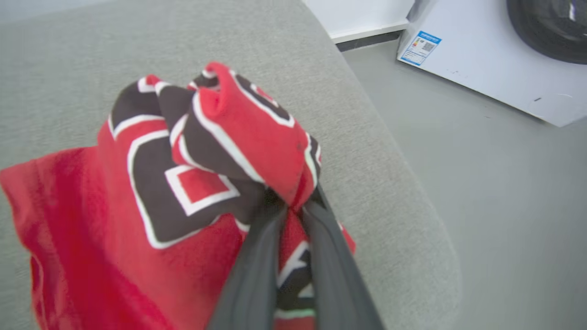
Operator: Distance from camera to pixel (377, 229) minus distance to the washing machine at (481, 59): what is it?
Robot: -0.429 meters
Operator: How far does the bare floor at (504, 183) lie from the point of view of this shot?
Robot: 0.595 meters
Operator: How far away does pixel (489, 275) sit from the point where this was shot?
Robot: 0.494 meters
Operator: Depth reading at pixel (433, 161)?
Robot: 0.588 meters
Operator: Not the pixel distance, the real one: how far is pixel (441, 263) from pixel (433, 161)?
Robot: 0.484 meters
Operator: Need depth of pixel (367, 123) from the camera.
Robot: 0.224 meters
